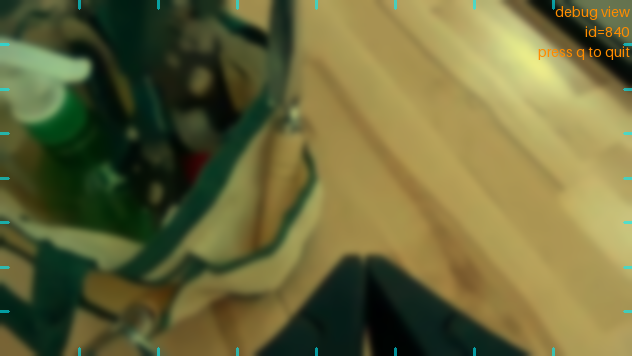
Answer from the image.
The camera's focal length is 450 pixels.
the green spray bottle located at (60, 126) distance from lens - 24.4 centimeters
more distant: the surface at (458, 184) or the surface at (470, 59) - The surface at (470, 59)
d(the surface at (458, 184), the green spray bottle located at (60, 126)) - 27.2 centimeters
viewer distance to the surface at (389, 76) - 42.0 centimeters
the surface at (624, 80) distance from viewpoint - 40.7 centimeters
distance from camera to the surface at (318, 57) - 43.5 centimeters
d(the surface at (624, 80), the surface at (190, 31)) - 38.5 centimeters
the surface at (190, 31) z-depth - 23.7 centimeters
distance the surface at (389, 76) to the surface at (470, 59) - 8.1 centimeters
